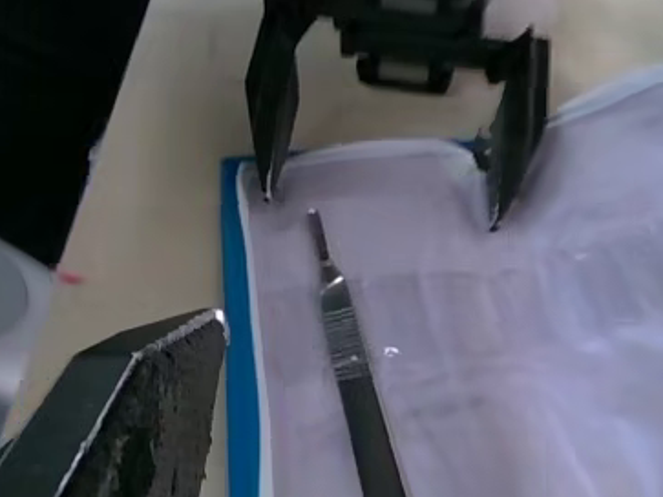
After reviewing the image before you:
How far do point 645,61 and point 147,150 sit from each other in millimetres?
205

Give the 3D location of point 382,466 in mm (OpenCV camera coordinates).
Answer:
(12, 52, 170)

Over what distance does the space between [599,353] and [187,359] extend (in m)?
0.143

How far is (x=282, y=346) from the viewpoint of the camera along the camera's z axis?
7.63 inches

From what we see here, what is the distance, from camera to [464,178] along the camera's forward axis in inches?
9.42

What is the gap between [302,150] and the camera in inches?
9.91

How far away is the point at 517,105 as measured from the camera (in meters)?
0.231

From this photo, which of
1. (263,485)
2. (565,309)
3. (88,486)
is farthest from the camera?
(565,309)

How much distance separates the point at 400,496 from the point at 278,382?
0.043m

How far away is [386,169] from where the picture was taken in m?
0.242

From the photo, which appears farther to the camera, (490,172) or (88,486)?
(490,172)

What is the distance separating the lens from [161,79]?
0.285 meters

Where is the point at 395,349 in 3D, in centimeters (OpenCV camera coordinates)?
(1.7, 2.8, 19.5)

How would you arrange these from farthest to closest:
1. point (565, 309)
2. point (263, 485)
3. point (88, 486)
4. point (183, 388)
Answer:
point (565, 309) → point (263, 485) → point (183, 388) → point (88, 486)

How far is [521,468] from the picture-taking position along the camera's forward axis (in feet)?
0.561

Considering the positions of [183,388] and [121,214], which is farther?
[121,214]

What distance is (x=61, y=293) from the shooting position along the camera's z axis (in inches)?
8.35

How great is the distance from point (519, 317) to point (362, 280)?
0.153 feet

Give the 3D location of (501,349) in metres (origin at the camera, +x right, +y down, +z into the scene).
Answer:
(0.047, 0.028, 0.195)

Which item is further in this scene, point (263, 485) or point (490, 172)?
point (490, 172)

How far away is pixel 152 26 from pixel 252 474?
0.212 m

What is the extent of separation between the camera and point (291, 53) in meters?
0.242

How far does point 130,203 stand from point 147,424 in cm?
17.4
